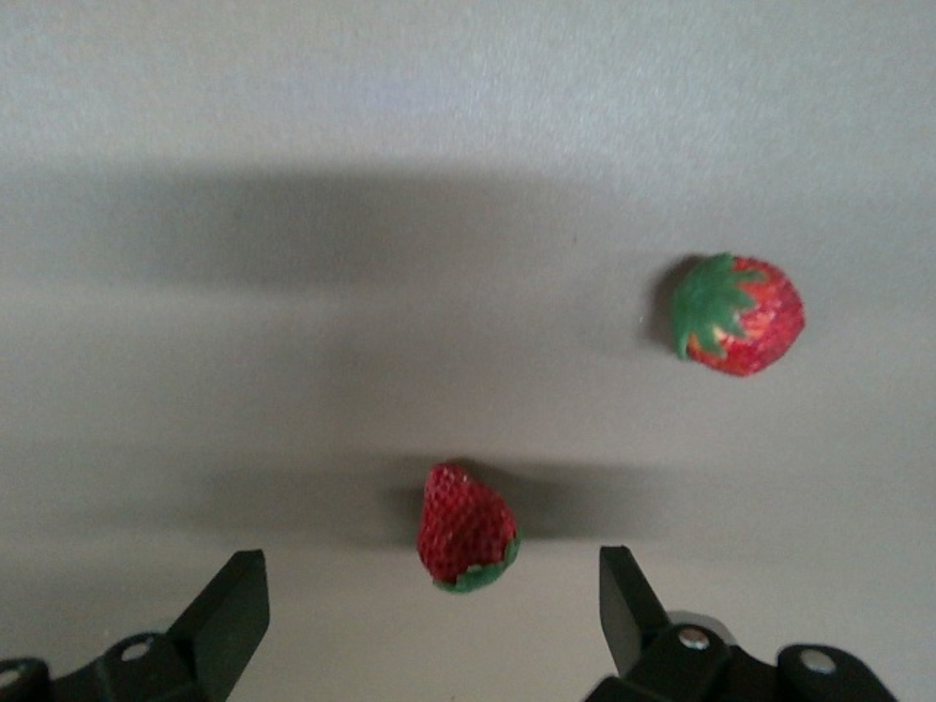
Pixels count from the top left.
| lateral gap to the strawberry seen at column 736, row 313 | Right by 0.073m |
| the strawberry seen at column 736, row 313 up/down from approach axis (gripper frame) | Up by 0.072m |
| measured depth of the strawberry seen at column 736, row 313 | 0.133m |
